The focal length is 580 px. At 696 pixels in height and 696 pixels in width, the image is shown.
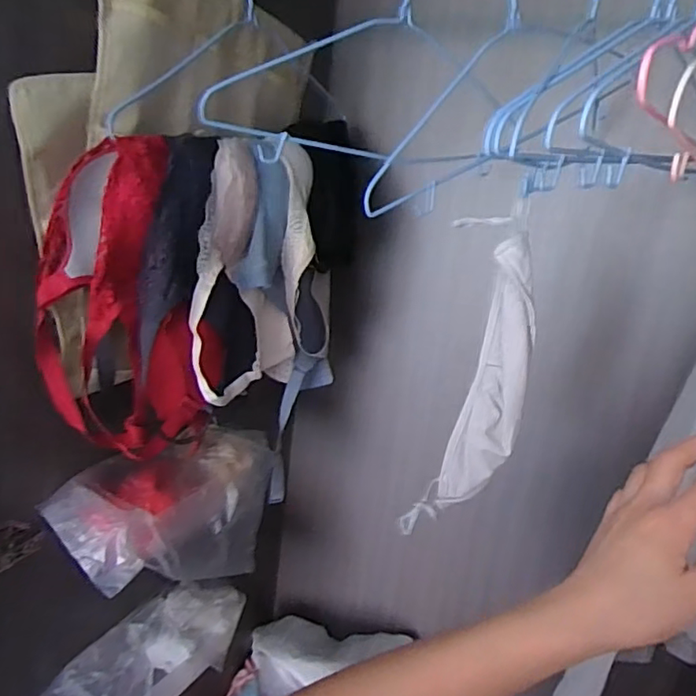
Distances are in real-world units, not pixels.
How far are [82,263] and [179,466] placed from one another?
28.4 cm

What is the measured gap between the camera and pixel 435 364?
96.3cm

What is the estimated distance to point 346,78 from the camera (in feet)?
2.87

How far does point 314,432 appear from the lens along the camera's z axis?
1.06 meters

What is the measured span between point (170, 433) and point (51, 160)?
30.2cm

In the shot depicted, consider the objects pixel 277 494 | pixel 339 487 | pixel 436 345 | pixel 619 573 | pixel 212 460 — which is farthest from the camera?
pixel 339 487

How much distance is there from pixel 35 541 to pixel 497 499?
0.65 metres

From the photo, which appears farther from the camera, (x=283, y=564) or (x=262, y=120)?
(x=283, y=564)

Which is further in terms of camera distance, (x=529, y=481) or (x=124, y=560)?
(x=529, y=481)

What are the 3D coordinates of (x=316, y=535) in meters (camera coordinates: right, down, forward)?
(-0.059, 0.356, 1.094)

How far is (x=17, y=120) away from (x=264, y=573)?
0.90 metres

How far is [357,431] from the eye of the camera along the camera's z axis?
102.9 cm

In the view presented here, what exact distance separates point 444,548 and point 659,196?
640 mm

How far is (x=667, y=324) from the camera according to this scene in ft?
2.55

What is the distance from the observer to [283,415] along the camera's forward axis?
0.82 metres

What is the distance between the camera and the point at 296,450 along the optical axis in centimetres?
107.6

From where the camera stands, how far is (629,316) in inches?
31.17

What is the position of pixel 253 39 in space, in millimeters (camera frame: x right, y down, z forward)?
(-110, -361, 676)

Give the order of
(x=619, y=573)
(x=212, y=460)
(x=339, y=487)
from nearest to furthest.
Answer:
(x=619, y=573), (x=212, y=460), (x=339, y=487)

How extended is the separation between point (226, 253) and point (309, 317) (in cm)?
16.4

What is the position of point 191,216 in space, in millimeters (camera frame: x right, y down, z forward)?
(-148, -125, 545)

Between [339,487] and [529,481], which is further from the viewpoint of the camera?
[339,487]

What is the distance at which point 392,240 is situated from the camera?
85.8cm
